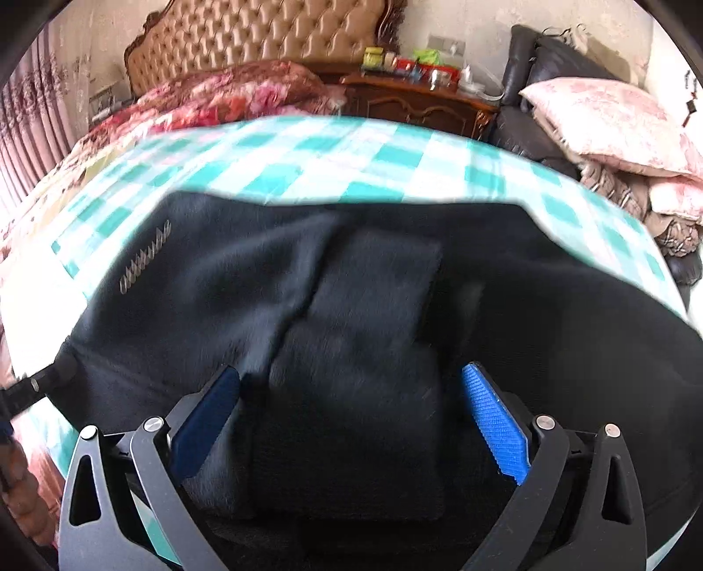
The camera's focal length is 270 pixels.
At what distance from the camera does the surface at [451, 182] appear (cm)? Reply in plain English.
In camera coordinates, the surface at [451, 182] has a depth of 28.3 cm.
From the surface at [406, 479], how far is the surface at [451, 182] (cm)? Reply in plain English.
Straight-line distance, the surface at [406, 479] to the surface at [451, 182]: 29.6 cm.
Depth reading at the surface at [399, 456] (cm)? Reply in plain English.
The camera sees the surface at [399, 456] at a depth of 9.4 cm.
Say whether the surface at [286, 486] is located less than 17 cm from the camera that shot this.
yes
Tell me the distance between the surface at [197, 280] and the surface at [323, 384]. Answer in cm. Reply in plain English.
The surface at [323, 384] lies at a distance from the surface at [197, 280] of about 10.8 cm.
